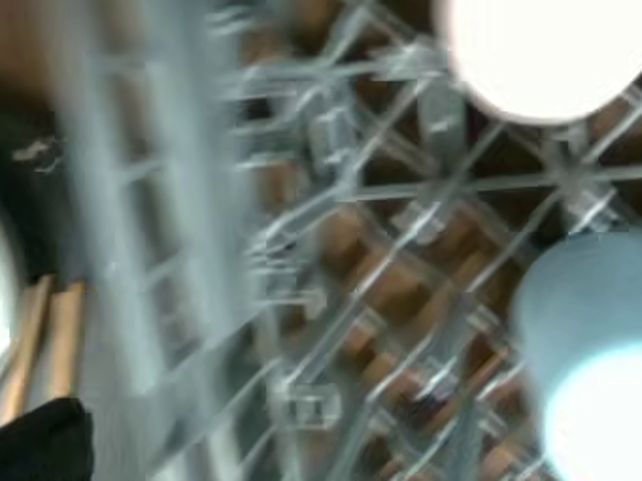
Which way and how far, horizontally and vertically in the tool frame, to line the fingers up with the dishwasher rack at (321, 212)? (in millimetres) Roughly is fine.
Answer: 29 millimetres to the left, 50 millimetres down
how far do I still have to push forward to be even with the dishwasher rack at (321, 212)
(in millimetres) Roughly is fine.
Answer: 190 millimetres
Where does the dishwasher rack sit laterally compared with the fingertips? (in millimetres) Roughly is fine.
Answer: 29 millimetres to the left
